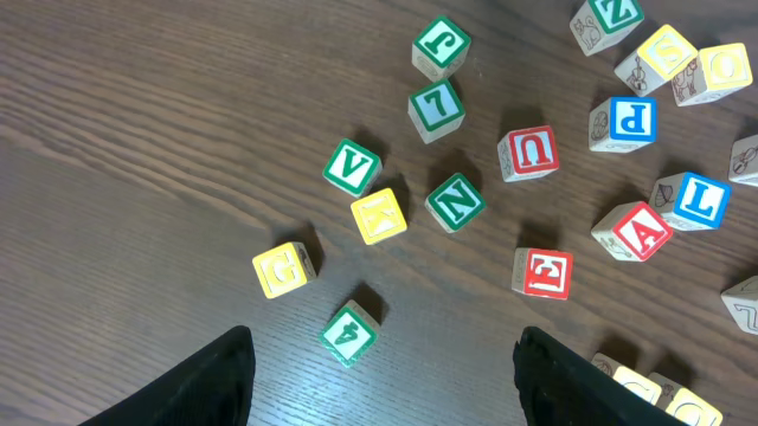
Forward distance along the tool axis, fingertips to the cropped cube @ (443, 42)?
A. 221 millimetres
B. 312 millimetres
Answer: A
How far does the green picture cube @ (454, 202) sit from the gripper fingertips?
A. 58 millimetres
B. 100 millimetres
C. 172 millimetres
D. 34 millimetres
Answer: C
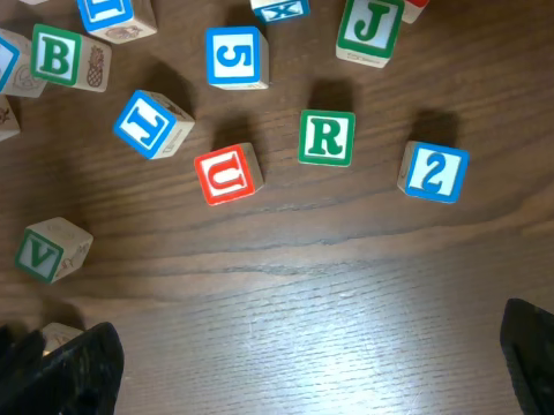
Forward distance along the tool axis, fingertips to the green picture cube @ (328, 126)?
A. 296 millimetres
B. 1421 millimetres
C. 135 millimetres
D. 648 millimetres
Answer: C
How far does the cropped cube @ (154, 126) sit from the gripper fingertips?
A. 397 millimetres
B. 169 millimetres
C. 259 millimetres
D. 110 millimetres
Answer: B
